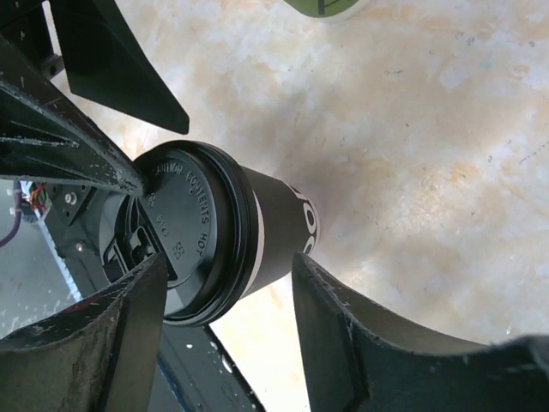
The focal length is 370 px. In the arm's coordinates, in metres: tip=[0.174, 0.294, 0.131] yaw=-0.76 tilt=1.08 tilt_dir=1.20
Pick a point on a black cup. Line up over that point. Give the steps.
Black cup: at (220, 216)
Spot straight below the gripper: (246, 258)
Error right in the picture ~ -0.007 m
Error up in the picture ~ 0.017 m
Picture right, in the arm's axes = (cos(yaw), sin(yaw)) = (cos(-0.76), sin(-0.76)) = (0.725, -0.689)
Picture up, in the arm's axes = (-sin(yaw), cos(yaw)) = (0.689, 0.725)
Move = error right * picture right + error up * picture up = -0.007 * (0.725, -0.689) + 0.017 * (0.689, 0.725) = (0.007, 0.017) m
Goal = tip + move = (0.174, 0.294) + (0.007, 0.017) = (0.181, 0.311) m
Length of the move = sqrt(0.007**2 + 0.017**2) = 0.018 m
Lined up to begin with (within 0.02 m)? 0.018 < 0.02, so yes
